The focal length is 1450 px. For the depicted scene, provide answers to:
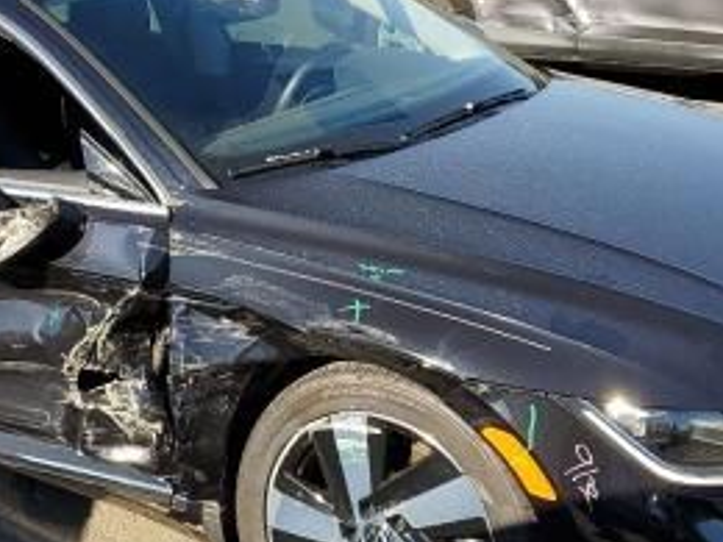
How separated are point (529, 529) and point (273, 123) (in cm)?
128

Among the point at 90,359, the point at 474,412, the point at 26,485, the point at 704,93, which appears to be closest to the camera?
the point at 474,412

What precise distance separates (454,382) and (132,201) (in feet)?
3.03

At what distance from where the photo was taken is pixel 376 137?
3653 millimetres

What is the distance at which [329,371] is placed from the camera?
3.05 meters

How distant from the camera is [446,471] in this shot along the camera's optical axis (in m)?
2.94

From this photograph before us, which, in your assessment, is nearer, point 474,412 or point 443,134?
point 474,412

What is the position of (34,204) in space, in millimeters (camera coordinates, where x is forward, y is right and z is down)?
(3415, -783, -160)

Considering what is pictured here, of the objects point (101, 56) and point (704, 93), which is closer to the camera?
point (101, 56)

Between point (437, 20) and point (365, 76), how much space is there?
725mm

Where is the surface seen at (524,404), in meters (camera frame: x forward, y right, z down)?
(2.81, 0.31, 0.26)

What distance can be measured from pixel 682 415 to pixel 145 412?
49.3 inches

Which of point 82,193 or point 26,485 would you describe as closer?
point 82,193

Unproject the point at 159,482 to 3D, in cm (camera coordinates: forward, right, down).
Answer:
(336, -47, 50)

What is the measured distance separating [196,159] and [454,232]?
654 mm

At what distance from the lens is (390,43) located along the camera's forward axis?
4.22 metres

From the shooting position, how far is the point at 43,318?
3428 mm

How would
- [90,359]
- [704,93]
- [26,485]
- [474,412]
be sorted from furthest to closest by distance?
[704,93], [26,485], [90,359], [474,412]

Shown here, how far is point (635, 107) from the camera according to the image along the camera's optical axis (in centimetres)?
428

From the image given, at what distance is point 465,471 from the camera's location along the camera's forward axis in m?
2.89

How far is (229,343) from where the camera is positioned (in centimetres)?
314

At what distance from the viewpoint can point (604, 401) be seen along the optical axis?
2.76 metres

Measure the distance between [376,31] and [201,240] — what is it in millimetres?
1274
